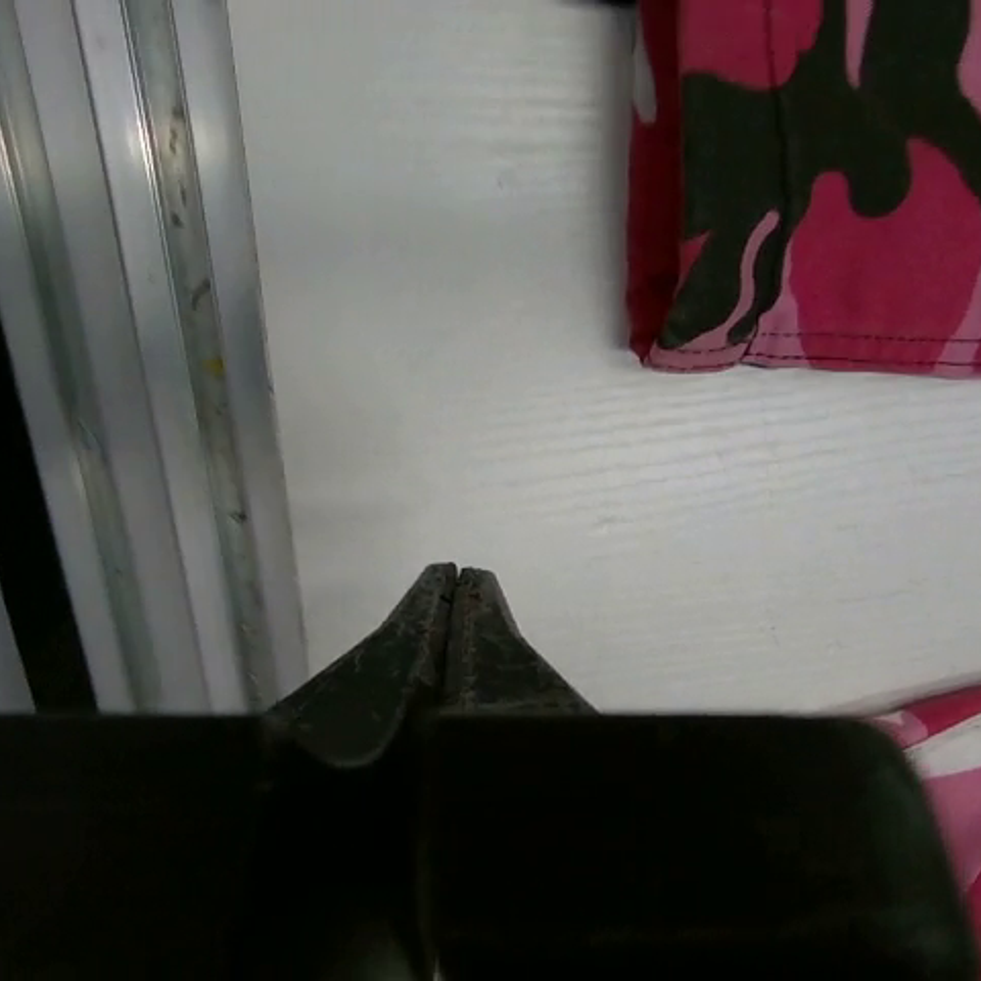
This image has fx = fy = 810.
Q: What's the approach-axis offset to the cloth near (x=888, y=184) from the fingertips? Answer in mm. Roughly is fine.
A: Approximately 82 mm.
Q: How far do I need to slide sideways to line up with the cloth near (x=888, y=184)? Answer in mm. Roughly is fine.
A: 92 mm right, approximately.
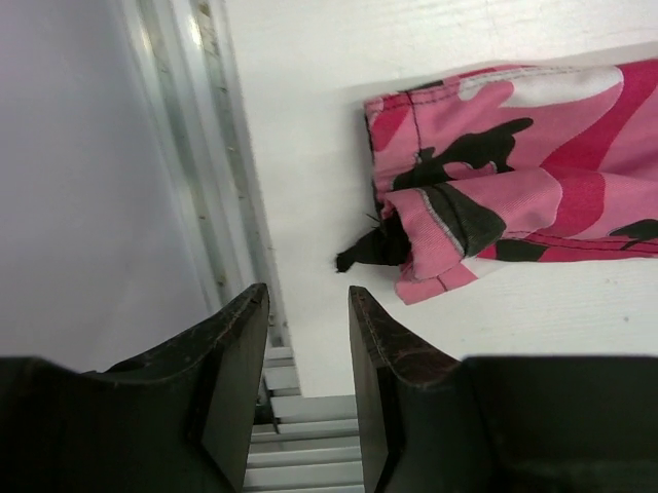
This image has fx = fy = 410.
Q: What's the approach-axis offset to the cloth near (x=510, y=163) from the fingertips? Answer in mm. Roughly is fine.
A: Approximately 80 mm.
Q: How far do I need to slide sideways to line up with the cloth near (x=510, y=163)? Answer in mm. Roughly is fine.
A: 100 mm right, approximately.
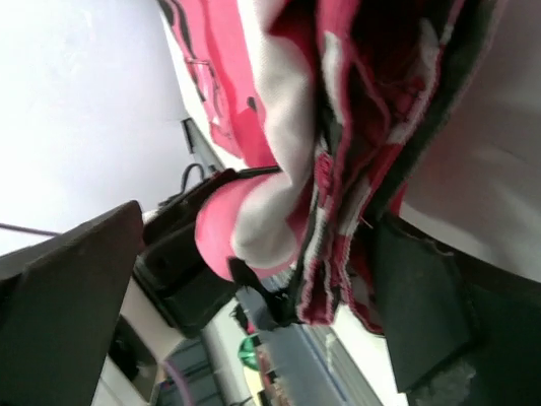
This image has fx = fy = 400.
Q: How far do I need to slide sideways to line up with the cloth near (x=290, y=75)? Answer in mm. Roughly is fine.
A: 11 mm right, approximately.
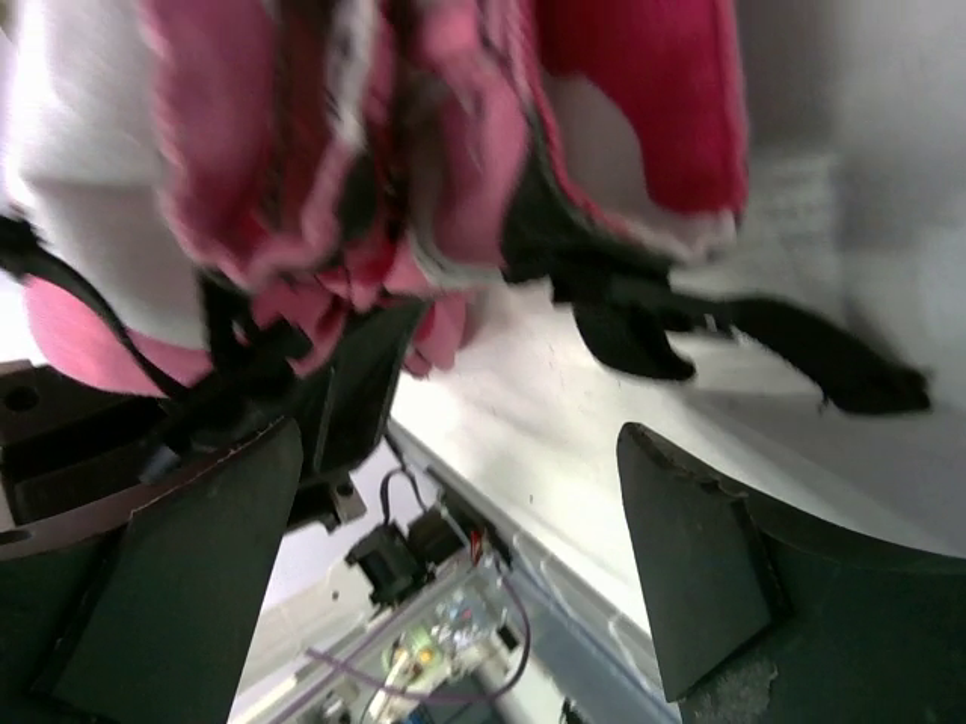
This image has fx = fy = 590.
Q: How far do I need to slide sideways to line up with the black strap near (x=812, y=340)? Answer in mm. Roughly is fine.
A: 60 mm right, approximately.
